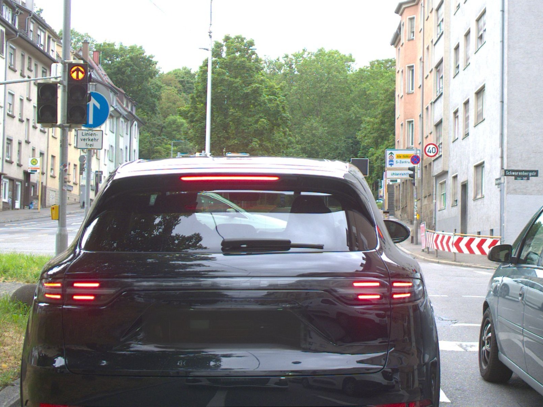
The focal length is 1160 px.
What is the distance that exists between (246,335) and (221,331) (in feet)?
0.35

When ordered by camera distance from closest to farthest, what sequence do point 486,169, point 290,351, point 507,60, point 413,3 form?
point 290,351
point 507,60
point 486,169
point 413,3

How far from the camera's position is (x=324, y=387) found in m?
4.76

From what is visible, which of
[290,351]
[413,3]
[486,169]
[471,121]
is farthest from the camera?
[413,3]

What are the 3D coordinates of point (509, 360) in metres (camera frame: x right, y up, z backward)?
(1.83, -1.21, -8.95)

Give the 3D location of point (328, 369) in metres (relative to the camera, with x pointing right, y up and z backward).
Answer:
(0.24, -0.70, -4.93)

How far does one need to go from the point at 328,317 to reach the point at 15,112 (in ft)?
231

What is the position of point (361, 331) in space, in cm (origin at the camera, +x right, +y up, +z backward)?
(38, -53, -485)

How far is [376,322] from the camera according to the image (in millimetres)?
4905

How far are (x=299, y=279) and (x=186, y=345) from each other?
0.55m

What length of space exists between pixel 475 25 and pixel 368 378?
42.5 metres

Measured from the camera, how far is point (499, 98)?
1559 inches

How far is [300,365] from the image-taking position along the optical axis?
4838 millimetres

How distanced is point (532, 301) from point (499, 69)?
32866 millimetres

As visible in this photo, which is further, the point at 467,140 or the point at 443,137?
the point at 443,137

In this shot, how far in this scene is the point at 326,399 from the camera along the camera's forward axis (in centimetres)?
482

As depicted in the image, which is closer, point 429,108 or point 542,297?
point 542,297

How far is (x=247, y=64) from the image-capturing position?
202 ft

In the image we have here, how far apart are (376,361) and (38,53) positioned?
76.3m

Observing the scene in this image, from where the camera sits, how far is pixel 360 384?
483 cm

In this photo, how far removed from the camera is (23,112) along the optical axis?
75623mm

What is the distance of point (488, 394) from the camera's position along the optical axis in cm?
890

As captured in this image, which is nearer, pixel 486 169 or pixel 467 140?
pixel 486 169
